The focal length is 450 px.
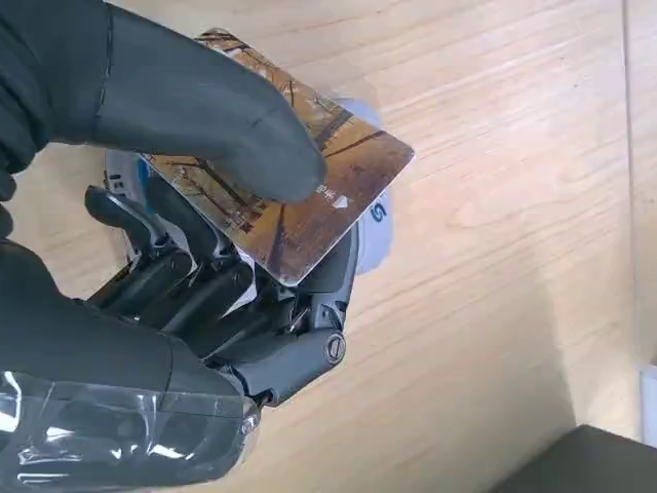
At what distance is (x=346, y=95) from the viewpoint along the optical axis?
0.23 meters

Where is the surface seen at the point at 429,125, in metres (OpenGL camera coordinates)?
(0.058, 0.069, -0.257)

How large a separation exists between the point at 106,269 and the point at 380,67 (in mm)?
169

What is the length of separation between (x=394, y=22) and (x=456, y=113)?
0.07 meters

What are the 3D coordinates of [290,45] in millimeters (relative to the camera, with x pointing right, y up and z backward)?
(-18, 95, -209)

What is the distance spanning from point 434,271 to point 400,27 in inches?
5.74

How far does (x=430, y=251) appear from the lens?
0.930 ft

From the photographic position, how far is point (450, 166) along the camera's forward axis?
27.2 cm

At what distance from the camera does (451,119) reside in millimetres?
263

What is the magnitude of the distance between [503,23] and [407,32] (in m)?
0.07

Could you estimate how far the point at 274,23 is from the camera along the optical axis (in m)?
0.20

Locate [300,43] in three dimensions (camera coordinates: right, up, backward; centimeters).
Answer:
(-1.4, 9.6, -21.1)

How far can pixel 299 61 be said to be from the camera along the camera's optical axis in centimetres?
21.3

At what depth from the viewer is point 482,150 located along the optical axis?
281 millimetres

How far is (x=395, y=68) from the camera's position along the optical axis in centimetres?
23.8

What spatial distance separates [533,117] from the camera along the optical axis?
293 mm
